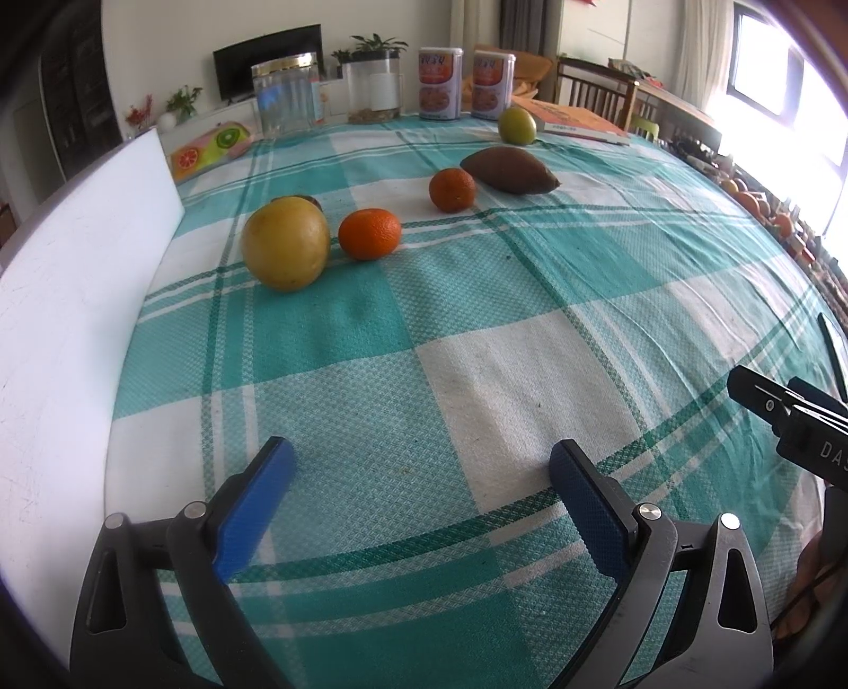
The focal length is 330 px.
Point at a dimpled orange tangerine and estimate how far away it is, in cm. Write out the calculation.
Pixel: (370, 233)
Edge pixels: (337, 234), (401, 234)
Span in the image = 401 - 337 = 64 px
Physical span ≈ 3.5 cm
Depth = focal length × physical span / span in the image = 330 × 3.5 / 64 = 18.0 cm
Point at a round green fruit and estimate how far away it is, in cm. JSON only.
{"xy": [515, 125], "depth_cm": 31.1}
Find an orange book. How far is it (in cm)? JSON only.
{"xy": [578, 120], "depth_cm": 40.2}
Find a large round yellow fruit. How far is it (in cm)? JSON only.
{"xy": [285, 243], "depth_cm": 13.8}
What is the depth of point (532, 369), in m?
0.136
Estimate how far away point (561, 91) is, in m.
1.591
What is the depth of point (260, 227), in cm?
13.6
